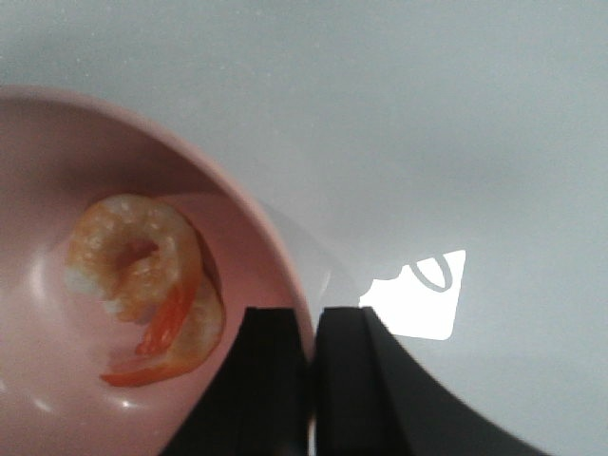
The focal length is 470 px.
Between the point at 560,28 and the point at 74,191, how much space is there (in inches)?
6.42

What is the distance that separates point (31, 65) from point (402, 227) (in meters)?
0.138

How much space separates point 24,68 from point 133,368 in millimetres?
110

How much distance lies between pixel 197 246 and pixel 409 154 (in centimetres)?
8.1

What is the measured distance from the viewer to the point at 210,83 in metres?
0.155

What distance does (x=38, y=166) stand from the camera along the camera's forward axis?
0.458 ft

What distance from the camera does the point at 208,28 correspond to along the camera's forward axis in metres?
0.150

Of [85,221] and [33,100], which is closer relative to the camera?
[33,100]

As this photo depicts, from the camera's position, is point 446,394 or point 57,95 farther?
point 57,95

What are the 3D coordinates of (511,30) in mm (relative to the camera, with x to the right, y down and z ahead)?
(67, -59, 150)

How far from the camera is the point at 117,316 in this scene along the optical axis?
0.166 m

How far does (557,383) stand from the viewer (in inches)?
6.86

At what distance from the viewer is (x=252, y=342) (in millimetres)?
95

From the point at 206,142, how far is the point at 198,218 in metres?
0.027

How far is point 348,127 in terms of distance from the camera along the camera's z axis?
6.25 inches

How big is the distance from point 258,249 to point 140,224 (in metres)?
0.041

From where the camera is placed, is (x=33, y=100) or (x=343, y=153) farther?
(x=343, y=153)

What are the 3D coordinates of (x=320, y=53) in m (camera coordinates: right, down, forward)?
(0.006, -0.053, 0.154)

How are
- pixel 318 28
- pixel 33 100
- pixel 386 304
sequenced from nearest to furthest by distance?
pixel 33 100, pixel 318 28, pixel 386 304

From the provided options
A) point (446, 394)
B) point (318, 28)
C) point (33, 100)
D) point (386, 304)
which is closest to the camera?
point (446, 394)

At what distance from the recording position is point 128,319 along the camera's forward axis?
0.545 feet

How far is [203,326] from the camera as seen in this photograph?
165 millimetres

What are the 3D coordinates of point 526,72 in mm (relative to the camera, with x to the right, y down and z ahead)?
(73, -46, 152)
